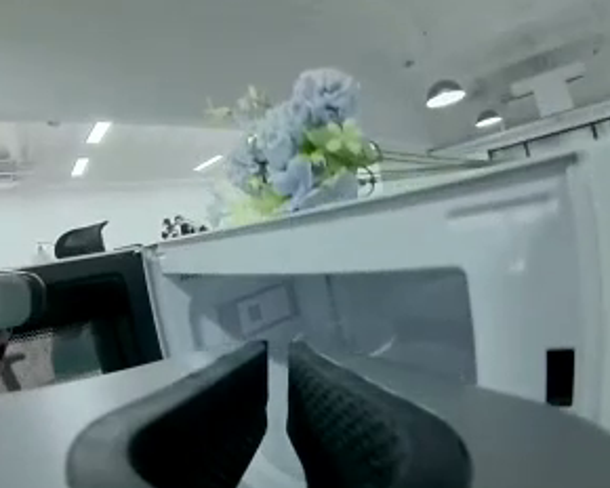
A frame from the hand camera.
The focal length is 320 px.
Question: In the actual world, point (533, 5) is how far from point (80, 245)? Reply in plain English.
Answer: Taking depth into account, point (533, 5) and point (80, 245) are 19.0 feet apart.

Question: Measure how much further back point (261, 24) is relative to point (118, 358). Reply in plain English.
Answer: Point (261, 24) is farther from the camera than point (118, 358) by 8.7 feet.

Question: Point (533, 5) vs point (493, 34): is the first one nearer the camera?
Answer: yes

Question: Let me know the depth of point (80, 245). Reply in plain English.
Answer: Point (80, 245) has a depth from the camera of 3.8 feet.

